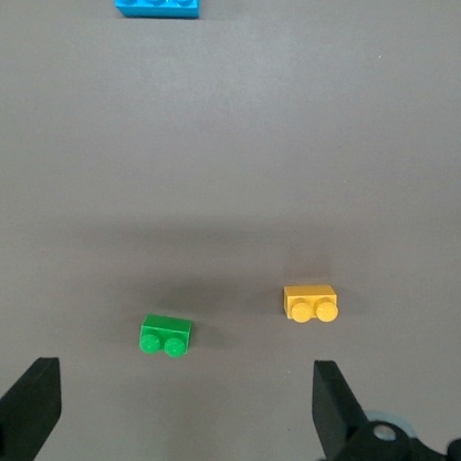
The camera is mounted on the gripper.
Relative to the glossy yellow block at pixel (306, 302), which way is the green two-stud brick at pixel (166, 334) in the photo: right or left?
left
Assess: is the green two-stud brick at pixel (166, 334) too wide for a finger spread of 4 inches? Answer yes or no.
no
